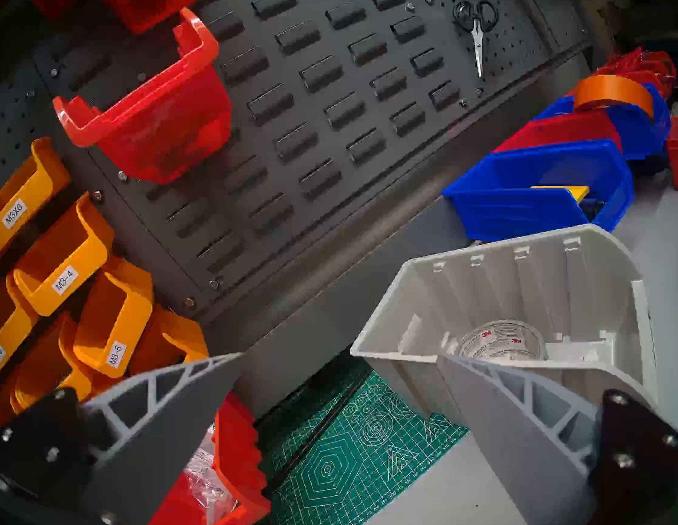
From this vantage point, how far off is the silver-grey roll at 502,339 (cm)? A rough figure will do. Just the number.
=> 30
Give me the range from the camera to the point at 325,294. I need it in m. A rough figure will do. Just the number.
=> 0.35
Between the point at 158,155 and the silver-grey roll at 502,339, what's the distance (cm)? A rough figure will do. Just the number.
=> 35
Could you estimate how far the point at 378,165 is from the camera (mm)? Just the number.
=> 379
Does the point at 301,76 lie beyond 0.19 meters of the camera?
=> yes
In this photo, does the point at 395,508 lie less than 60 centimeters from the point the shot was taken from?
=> yes
